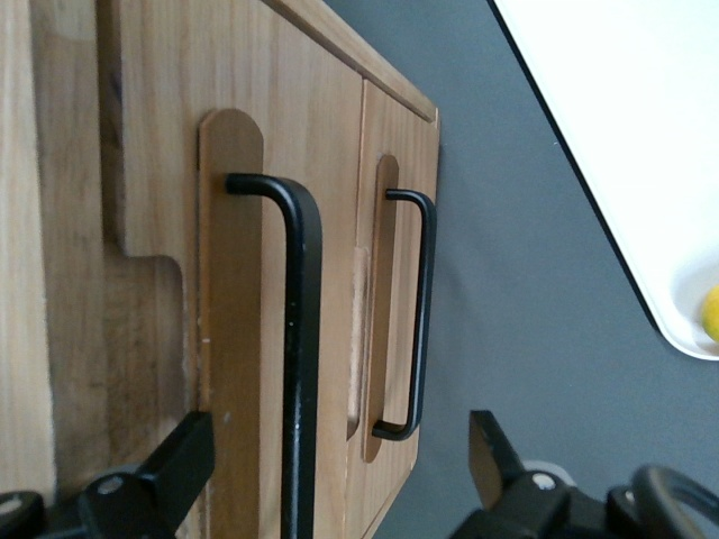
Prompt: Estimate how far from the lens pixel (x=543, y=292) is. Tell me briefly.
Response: Close to 14.6 inches.

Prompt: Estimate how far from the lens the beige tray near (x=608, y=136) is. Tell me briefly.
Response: Close to 13.2 inches.

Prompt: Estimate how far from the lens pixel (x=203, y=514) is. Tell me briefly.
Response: Close to 5.9 inches.

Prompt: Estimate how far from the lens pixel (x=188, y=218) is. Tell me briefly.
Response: Close to 5.5 inches.

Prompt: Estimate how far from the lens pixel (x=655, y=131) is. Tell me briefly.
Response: Close to 12.7 inches.

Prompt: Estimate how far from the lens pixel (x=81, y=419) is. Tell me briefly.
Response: Close to 4.4 inches.

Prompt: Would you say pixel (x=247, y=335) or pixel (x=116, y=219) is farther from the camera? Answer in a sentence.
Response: I'd go with pixel (x=247, y=335).

